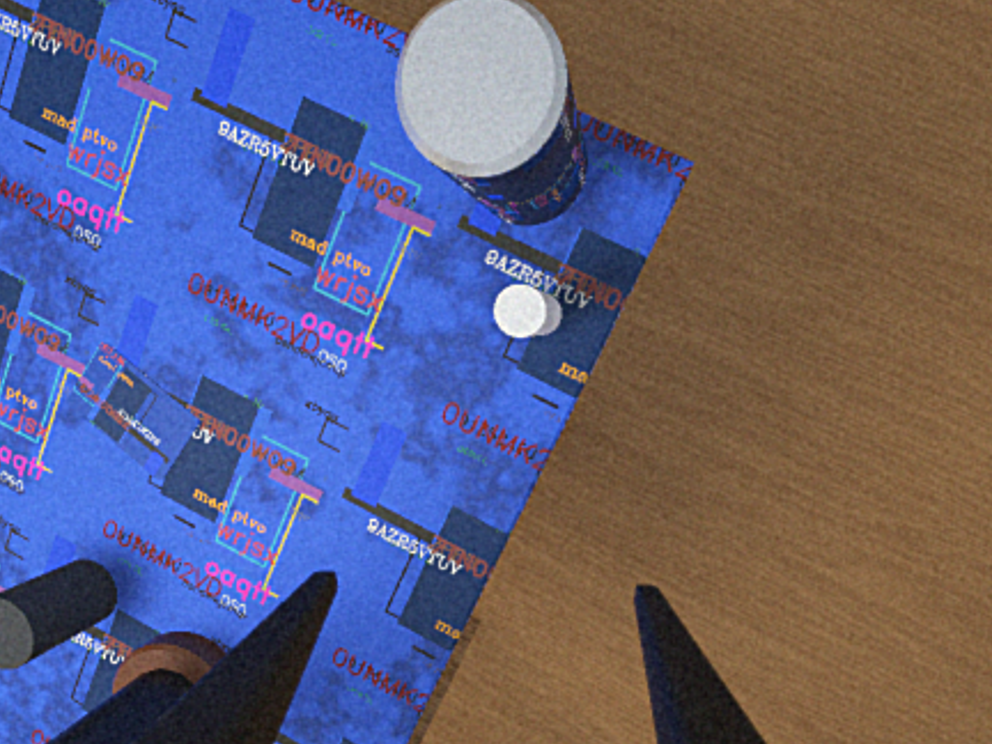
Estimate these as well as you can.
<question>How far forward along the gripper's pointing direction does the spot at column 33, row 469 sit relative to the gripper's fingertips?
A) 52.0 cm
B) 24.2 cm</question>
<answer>B</answer>
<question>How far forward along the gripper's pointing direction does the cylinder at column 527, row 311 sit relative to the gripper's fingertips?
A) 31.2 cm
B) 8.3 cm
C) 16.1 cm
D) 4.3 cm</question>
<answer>C</answer>
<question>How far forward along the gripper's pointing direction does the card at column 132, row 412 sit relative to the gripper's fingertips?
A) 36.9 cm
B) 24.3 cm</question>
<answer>B</answer>
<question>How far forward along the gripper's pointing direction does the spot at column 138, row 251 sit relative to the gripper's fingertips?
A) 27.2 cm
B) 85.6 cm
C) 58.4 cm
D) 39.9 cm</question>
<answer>A</answer>
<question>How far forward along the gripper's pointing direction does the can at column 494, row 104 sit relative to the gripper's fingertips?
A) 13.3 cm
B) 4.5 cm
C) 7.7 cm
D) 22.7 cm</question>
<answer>A</answer>
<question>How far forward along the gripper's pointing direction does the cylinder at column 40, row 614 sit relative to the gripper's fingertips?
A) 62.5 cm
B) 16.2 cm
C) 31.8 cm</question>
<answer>B</answer>
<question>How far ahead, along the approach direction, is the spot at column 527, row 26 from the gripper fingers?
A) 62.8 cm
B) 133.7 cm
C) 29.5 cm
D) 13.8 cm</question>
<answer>D</answer>
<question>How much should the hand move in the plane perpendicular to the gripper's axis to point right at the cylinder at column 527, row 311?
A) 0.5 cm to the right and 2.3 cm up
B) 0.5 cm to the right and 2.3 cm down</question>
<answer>A</answer>
